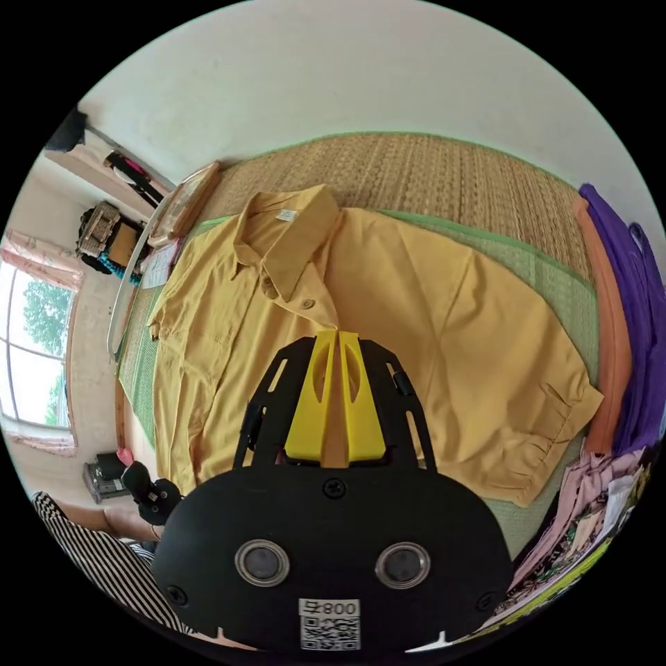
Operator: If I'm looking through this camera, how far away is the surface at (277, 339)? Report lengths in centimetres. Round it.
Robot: 32 centimeters
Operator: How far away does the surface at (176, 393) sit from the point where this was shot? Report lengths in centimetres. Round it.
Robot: 42 centimeters
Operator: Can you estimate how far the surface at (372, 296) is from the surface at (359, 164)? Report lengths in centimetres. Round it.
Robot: 34 centimeters
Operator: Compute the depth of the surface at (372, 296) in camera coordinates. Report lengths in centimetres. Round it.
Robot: 28 centimeters
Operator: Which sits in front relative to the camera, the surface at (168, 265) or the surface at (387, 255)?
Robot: the surface at (387, 255)
